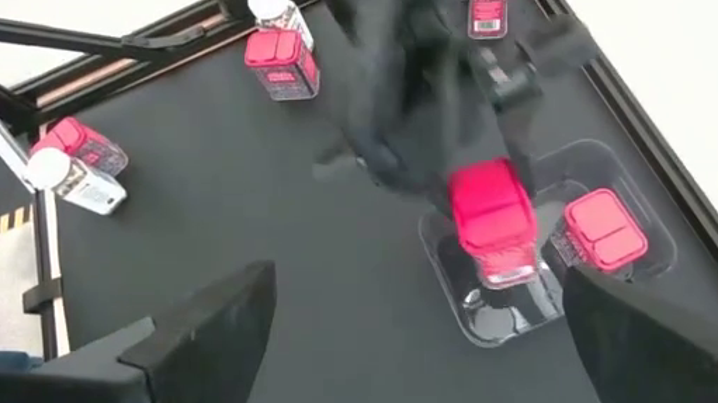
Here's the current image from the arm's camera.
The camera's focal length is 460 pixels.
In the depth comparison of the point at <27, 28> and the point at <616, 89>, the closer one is the point at <616, 89>.
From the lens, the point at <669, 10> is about 138.7 cm away.
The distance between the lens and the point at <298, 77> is 56.7 cm.
